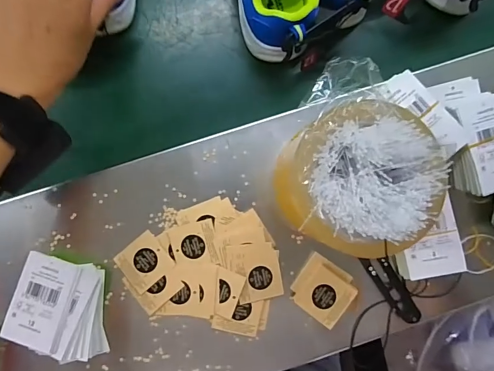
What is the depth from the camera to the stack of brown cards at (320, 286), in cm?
34.2
